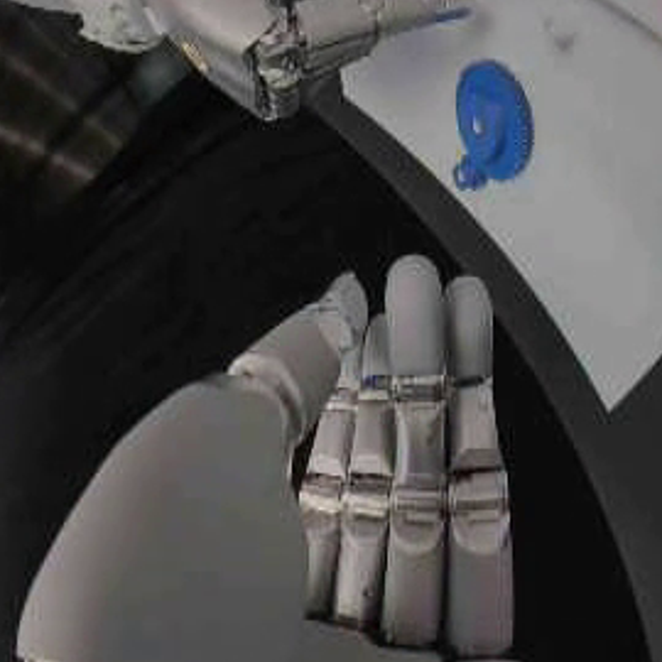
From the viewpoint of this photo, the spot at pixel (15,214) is 88.5 cm away.
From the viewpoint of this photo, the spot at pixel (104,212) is 112.0 cm away.
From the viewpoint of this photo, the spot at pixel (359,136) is 38.7 cm away.
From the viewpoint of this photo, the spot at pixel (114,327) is 88.5 cm away.
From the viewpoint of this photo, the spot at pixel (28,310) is 111.4 cm away.
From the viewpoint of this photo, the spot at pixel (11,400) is 91.1 cm away.
